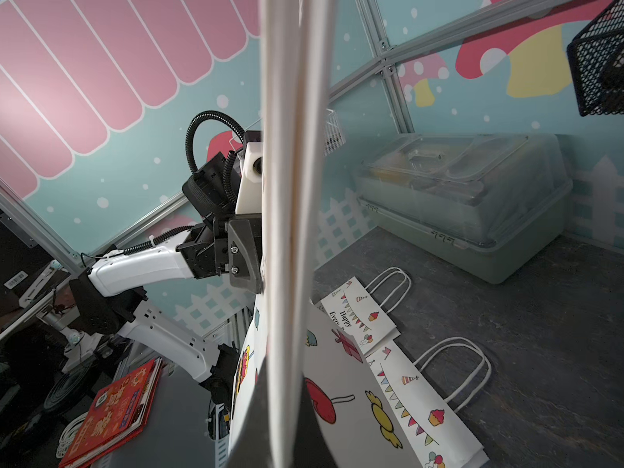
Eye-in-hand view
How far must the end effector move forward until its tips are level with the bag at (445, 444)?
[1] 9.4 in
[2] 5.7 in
2
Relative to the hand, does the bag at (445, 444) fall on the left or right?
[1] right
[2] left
1
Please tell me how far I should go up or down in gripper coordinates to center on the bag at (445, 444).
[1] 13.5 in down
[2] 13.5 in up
1
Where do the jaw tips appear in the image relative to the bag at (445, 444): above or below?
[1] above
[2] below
1
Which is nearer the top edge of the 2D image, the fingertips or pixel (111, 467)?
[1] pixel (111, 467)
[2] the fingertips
2
